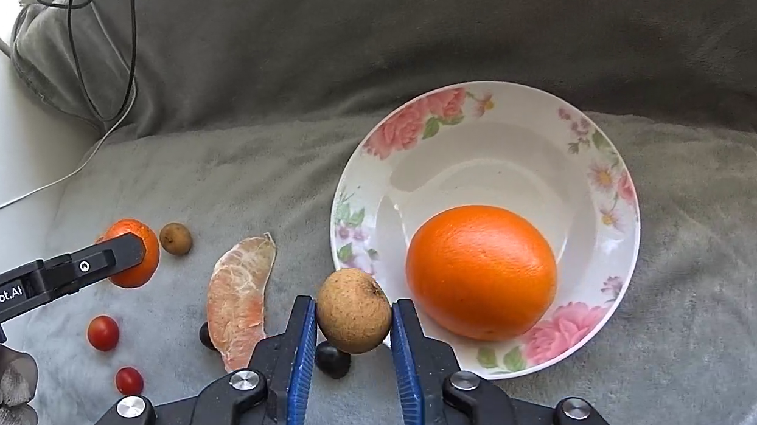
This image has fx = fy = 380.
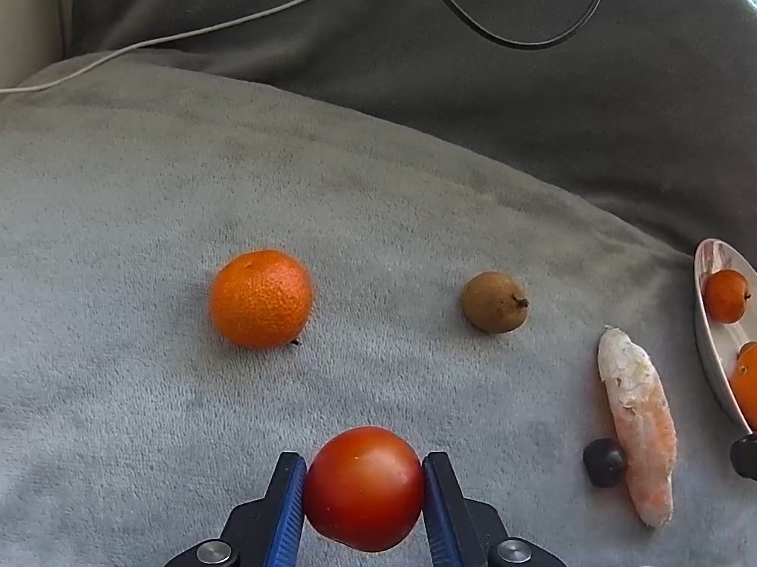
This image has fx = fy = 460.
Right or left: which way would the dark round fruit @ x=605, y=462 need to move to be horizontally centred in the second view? Left.
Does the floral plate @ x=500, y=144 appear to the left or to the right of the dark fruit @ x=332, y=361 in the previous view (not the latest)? Right.
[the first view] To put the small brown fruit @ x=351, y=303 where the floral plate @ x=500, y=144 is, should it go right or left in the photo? Right.
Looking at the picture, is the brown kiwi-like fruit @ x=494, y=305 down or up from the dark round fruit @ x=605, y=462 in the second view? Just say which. Up.
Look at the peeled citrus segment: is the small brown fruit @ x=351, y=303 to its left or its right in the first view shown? Right.
